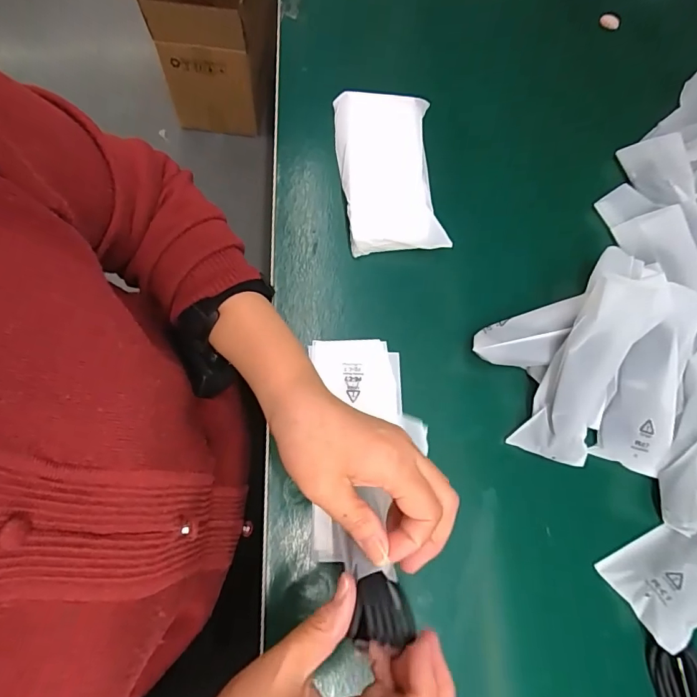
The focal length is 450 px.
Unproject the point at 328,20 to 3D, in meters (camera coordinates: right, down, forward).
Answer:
(-0.037, -0.598, 0.776)

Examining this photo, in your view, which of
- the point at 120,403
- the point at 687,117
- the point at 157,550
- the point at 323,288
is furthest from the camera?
the point at 687,117

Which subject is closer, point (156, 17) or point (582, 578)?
point (582, 578)

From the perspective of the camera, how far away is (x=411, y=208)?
40.3cm

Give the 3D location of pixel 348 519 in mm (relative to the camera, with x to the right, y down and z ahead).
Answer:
(-1, 96, 269)

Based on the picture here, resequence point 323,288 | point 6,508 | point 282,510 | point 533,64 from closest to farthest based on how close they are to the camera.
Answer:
1. point 6,508
2. point 282,510
3. point 323,288
4. point 533,64

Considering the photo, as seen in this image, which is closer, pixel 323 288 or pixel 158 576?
pixel 158 576

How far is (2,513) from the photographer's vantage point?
0.561ft

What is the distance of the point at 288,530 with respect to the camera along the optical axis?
1.148 ft

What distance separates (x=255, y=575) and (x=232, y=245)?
1.052 feet

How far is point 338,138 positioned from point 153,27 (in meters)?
0.996

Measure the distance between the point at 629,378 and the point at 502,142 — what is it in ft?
2.454

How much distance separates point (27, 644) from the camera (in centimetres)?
18.0

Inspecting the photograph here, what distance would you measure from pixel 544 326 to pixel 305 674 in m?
0.286

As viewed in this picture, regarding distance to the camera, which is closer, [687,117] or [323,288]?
[323,288]

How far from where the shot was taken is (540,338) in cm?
36.9

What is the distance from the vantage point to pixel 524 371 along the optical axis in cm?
40.5

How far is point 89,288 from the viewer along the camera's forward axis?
22.6 cm

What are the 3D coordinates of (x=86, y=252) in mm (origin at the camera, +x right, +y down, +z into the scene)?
(-143, -53, 236)

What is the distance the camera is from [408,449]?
0.276 meters

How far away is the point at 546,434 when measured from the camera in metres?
0.367

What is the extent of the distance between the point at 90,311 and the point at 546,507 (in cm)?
35.5
